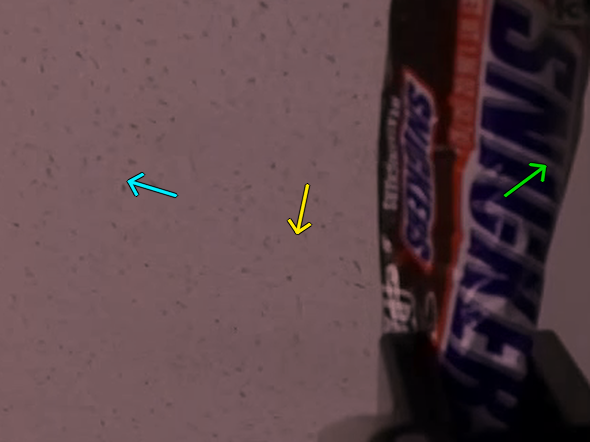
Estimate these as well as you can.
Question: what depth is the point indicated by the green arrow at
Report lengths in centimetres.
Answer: About 14.1 centimeters.

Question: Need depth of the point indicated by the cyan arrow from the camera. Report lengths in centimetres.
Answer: About 39.1 centimeters.

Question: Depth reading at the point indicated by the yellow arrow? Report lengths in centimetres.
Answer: About 37.2 centimeters.

